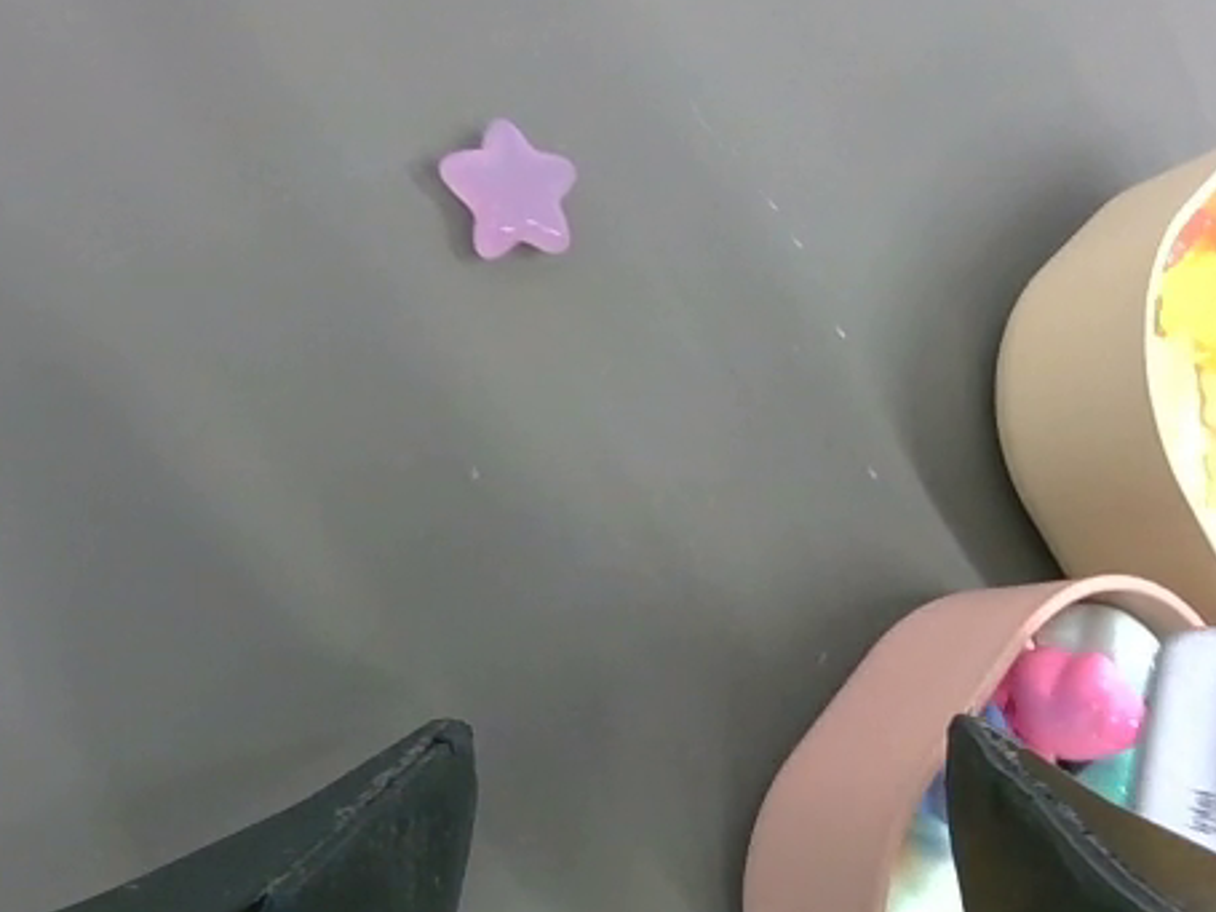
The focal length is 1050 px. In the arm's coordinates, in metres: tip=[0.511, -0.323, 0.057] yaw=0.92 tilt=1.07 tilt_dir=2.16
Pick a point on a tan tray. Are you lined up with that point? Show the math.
Tan tray: at (843, 798)
Spot straight below the gripper: (622, 743)
Offset right in the image ≈ 0.025 m
Offset up in the image ≈ -0.008 m
Image right, in the arm's axes = (cos(yaw), sin(yaw)) = (cos(0.92), sin(0.92)) = (0.606, 0.796)
Image up, in the arm's axes = (-sin(yaw), cos(yaw)) = (-0.796, 0.606)
Move = offset right × image right + offset up × image up = 0.025 × (0.606, 0.796) + (-0.008) × (-0.796, 0.606) = (0.022, 0.015) m
Goal = tip + move = (0.511, -0.323) + (0.022, 0.015) = (0.533, -0.308) m
Distance to move = √(0.022² + 0.015²) = 0.027 m
Lined up (within 0.02 m)? 0.027 ≥ 0.02, so no
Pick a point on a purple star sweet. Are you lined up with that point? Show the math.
Purple star sweet: at (511, 183)
Spot straight below the gripper: (622, 743)
Offset right in the image ≈ -0.024 m
Offset up in the image ≈ 0.088 m
Image right, in the arm's axes = (cos(yaw), sin(yaw)) = (cos(0.92), sin(0.92)) = (0.606, 0.796)
Image up, in the arm's axes = (-sin(yaw), cos(yaw)) = (-0.796, 0.606)
Move = offset right × image right + offset up × image up = -0.024 × (0.606, 0.796) + 0.088 × (-0.796, 0.606) = (-0.085, 0.034) m
Goal = tip + move = (0.511, -0.323) + (-0.085, 0.034) = (0.426, -0.289) m
Distance to move = √((-0.085)² + 0.034²) = 0.092 m
Lined up (within 0.02 m)? 0.092 ≥ 0.02, so no
